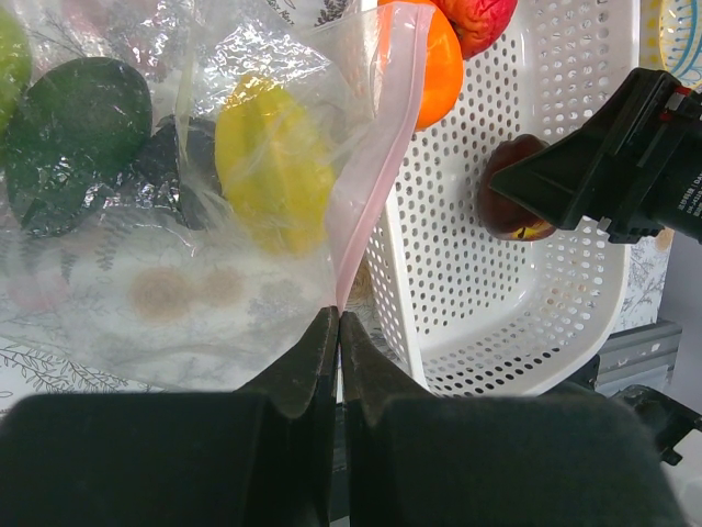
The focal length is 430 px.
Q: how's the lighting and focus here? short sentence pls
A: Lighting is bright and the scene is mostly clear, with some glare on the plastic.
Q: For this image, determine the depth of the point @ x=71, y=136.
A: approximately 8.8 in
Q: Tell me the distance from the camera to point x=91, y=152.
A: approximately 9.1 in
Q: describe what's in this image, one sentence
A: A wrist-camera view of a clear plastic bag holding green, dark and yellow produce-like items next to a white perforated basket with orange, red and dark reddish-brown ones, with black gripper jaws at the bottom and another black gripper reaching in from the right.
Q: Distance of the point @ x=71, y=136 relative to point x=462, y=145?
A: approximately 11.3 in
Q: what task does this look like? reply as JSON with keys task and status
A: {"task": "moving fruit or vegetable items between a white basket and a clear plastic bag", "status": "a black gripper is at a dark reddish-brown item in the basket"}
